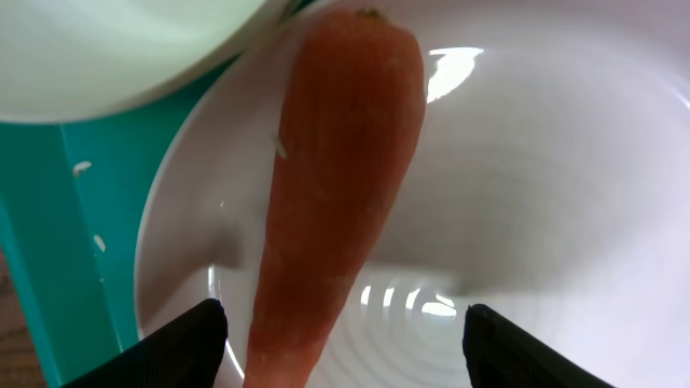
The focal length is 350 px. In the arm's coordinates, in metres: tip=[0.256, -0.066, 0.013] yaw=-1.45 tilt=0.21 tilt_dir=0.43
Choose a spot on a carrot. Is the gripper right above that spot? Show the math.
Carrot: at (353, 104)
Where the gripper would land: (342, 318)
Gap right in the image ~ 0.002 m
Gap up in the image ~ 0.057 m
Image right, in the arm's axes = (cos(yaw), sin(yaw)) = (cos(-1.45), sin(-1.45)) = (0.121, -0.993)
Image up, in the arm's axes = (-sin(yaw), cos(yaw)) = (0.993, 0.121)
Move = gap right * image right + gap up * image up = 0.002 * (0.121, -0.993) + 0.057 * (0.993, 0.121) = (0.057, 0.005) m
Target = tip + move = (0.256, -0.066) + (0.057, 0.005) = (0.313, -0.061) m
Distance to move = sqrt(0.057**2 + 0.005**2) = 0.057 m
Lined up (within 0.02 m)? 0.057 >= 0.02, so no
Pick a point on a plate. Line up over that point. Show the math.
Plate: at (537, 227)
Where the gripper would land: (342, 318)
Gap right in the image ~ 0.055 m
Gap up in the image ~ 0.024 m
Image right, in the arm's axes = (cos(yaw), sin(yaw)) = (cos(-1.45), sin(-1.45)) = (0.121, -0.993)
Image up, in the arm's axes = (-sin(yaw), cos(yaw)) = (0.993, 0.121)
Move = gap right * image right + gap up * image up = 0.055 * (0.121, -0.993) + 0.024 * (0.993, 0.121) = (0.030, -0.052) m
Target = tip + move = (0.256, -0.066) + (0.030, -0.052) = (0.286, -0.118) m
Distance to move = sqrt(0.030**2 + (-0.052)**2) = 0.060 m
Lined up before the move (within 0.02 m)? 0.060 >= 0.02, so no
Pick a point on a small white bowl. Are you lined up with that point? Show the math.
Small white bowl: at (101, 54)
Where the gripper would land: (342, 318)
Gap right in the image ~ -0.069 m
Gap up in the image ~ 0.070 m
Image right, in the arm's axes = (cos(yaw), sin(yaw)) = (cos(-1.45), sin(-1.45)) = (0.121, -0.993)
Image up, in the arm's axes = (-sin(yaw), cos(yaw)) = (0.993, 0.121)
Move = gap right * image right + gap up * image up = -0.069 * (0.121, -0.993) + 0.070 * (0.993, 0.121) = (0.061, 0.077) m
Target = tip + move = (0.256, -0.066) + (0.061, 0.077) = (0.317, 0.011) m
Distance to move = sqrt(0.061**2 + 0.077**2) = 0.098 m
Lined up (within 0.02 m)? 0.098 >= 0.02, so no
